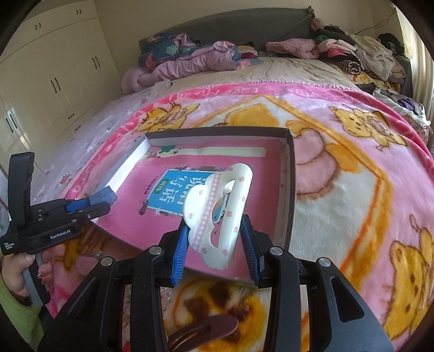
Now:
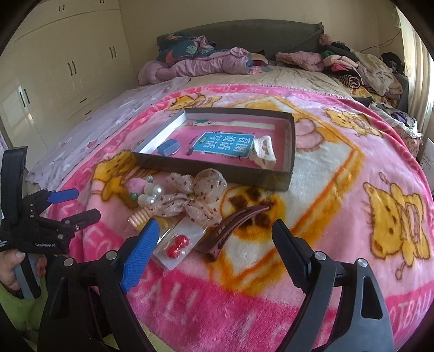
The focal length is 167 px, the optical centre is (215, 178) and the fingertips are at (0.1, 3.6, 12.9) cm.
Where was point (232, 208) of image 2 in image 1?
[188, 316]
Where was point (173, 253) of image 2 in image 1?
out of view
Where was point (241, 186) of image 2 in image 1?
[203, 281]
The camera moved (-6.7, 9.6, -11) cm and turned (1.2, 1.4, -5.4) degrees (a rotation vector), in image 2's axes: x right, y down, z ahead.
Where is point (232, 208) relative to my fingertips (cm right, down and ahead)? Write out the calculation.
Same point in image 1: (188, 316)
Lens distortion: too large to triangulate
Depth: about 22.9 cm
Right of the camera = (x - centre x) * depth / focal length = (232 - 215) * 22.9 / 167 = 2.3 cm
Down from the camera = (y - centre y) * depth / focal length = (208 - 178) * 22.9 / 167 = 4.1 cm
Offset = (right, down, depth) - fingertips = (2.3, 4.1, 22.9) - (0.1, 3.6, 12.9) = (2.2, 0.5, 10.0) cm
Is that point where the fingertips would close? no
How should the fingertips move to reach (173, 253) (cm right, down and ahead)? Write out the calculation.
Same point in image 1: out of view, so can't triangulate
Depth: about 18.1 cm
Right of the camera: about -5.0 cm
Down from the camera: about 9.0 cm
Offset = (right, down, depth) - fingertips = (-5.0, 9.0, 18.1) - (0.1, 3.6, 12.9) = (-5.1, 5.4, 5.2) cm
Is that point where the fingertips would close? no
